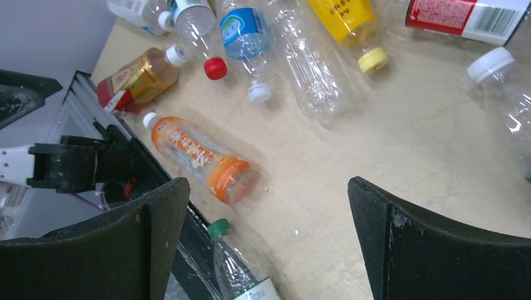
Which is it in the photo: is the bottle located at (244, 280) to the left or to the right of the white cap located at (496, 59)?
left

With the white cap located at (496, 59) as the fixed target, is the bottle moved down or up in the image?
up

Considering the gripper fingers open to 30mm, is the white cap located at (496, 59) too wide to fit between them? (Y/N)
N

